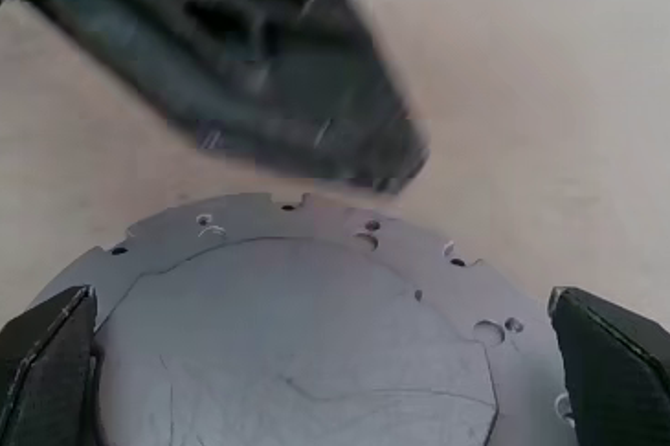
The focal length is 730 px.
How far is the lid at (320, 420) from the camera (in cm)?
9.5
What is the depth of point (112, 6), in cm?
9.1
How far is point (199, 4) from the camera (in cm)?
8.8
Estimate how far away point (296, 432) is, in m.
0.09
